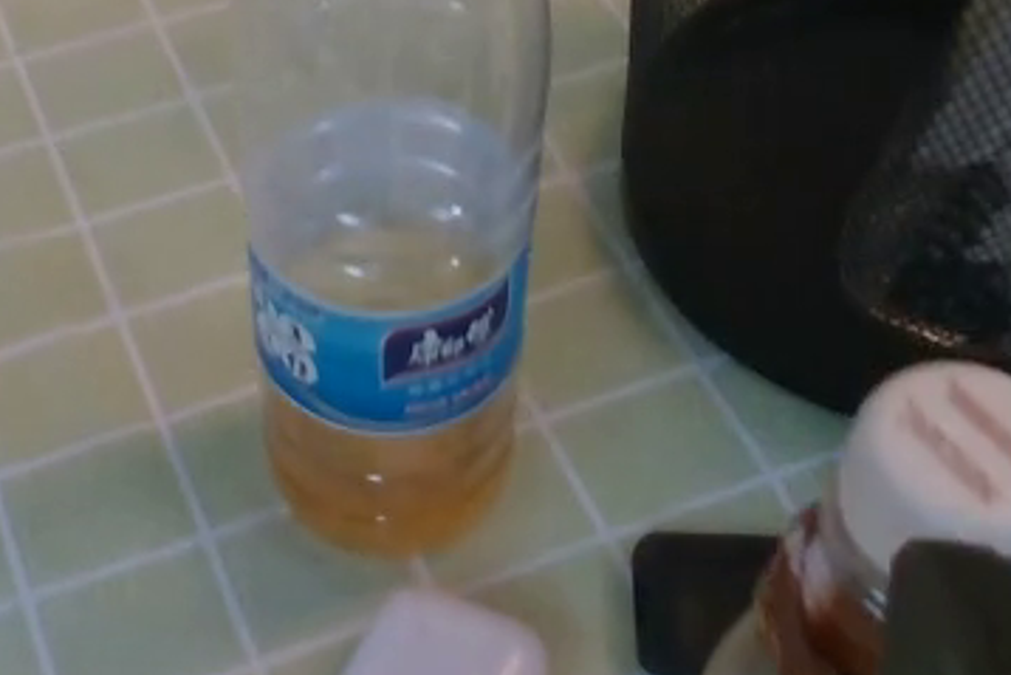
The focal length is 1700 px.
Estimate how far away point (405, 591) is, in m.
0.412
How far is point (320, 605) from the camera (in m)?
0.430
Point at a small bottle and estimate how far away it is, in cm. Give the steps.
Pixel: (391, 1)
Opposite edges: (238, 104), (543, 104)
Size in pixels = 543 - 238 = 305 px
Real size: about 6.0 cm
Distance from the camera = focal length * real size / size in pixels = 1700 * 6.0 / 305 = 33.4 cm
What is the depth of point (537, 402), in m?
0.468
